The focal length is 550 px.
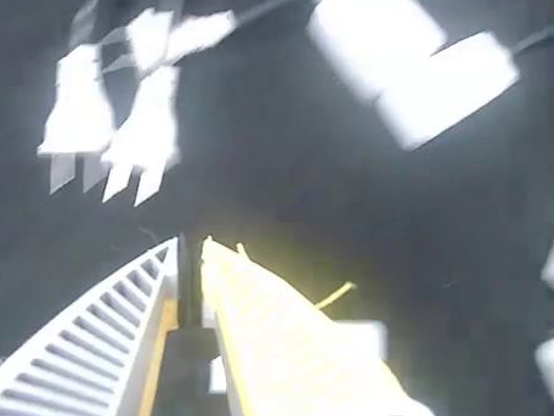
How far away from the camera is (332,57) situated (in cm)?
25.4

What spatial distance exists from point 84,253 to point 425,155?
0.15 meters

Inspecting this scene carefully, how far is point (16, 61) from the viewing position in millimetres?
226

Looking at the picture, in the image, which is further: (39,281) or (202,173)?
(202,173)

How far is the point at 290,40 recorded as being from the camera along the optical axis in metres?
0.26

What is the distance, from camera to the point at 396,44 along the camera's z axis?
0.24 meters

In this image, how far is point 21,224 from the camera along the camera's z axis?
208 millimetres

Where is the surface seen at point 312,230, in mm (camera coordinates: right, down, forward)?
(15, 9, 233)

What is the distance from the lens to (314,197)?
0.24m

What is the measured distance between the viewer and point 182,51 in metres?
0.24

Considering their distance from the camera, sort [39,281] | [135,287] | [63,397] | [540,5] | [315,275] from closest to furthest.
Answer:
[63,397]
[135,287]
[39,281]
[315,275]
[540,5]

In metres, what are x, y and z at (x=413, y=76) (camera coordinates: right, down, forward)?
(0.059, -0.057, 0.241)

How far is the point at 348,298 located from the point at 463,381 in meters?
0.05

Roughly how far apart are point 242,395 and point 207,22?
203 millimetres

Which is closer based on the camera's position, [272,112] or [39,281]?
[39,281]

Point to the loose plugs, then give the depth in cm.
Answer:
(145, 129), 22.7 cm

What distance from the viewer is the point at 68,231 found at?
211 millimetres

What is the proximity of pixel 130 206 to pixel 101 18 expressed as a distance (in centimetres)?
8.9
